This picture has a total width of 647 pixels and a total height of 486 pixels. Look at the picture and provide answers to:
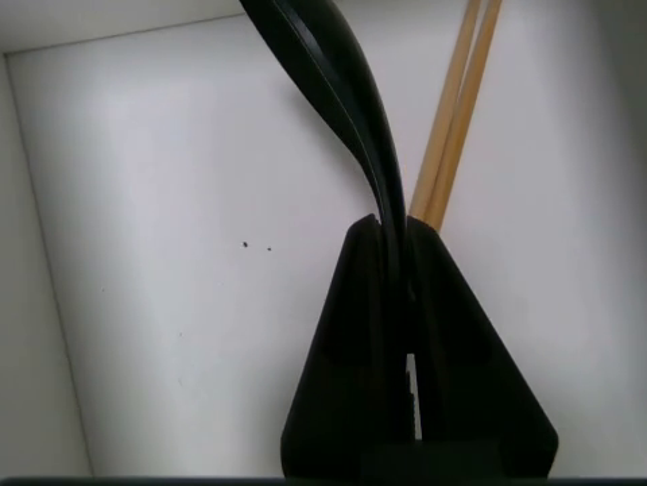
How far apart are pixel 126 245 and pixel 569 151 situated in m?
0.183

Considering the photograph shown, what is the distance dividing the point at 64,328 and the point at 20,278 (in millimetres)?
25

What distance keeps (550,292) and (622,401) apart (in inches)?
1.99

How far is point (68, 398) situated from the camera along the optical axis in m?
0.169

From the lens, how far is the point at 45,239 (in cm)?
17.7

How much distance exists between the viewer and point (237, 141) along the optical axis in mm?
180

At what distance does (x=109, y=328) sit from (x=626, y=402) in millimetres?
203

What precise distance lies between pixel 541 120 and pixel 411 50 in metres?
0.061

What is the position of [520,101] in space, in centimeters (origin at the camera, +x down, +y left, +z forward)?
(-5.9, -8.2, 17.5)

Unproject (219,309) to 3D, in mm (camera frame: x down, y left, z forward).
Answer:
(26, 40, 175)

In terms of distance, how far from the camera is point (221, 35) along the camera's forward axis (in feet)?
0.594

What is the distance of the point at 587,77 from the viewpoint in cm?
17.2

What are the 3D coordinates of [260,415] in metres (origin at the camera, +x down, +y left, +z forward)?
(0.066, 0.024, 0.171)

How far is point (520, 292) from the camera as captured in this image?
0.170 meters

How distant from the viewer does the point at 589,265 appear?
0.547ft

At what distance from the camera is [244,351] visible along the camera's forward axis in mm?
174

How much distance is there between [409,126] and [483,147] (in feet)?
0.105

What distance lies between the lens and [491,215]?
173 mm
